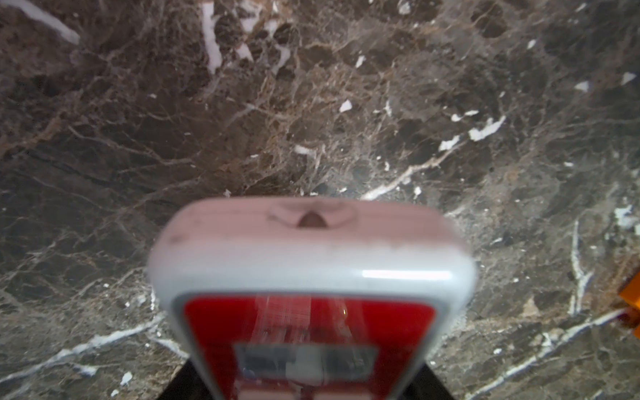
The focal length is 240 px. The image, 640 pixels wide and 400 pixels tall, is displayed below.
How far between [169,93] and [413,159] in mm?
123

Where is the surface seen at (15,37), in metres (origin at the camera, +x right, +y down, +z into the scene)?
(-0.123, -0.061, 0.085)

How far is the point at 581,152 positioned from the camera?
0.501 feet

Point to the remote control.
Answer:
(312,264)

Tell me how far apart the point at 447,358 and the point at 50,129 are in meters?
0.256

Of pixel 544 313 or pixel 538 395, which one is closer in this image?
pixel 544 313

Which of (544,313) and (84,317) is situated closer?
(84,317)

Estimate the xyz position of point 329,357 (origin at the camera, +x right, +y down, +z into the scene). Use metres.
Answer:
(0.002, 0.029, 0.049)

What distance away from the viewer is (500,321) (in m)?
0.179

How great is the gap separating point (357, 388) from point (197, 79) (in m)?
0.119

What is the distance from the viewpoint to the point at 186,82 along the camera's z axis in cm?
10.2

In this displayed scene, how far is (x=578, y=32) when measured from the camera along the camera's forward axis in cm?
13.2

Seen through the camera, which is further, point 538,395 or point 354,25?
point 538,395

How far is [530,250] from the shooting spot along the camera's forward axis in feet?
0.547

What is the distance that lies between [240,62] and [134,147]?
0.061 metres

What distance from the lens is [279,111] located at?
113mm

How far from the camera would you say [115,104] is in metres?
0.099

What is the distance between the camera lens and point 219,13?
0.321ft
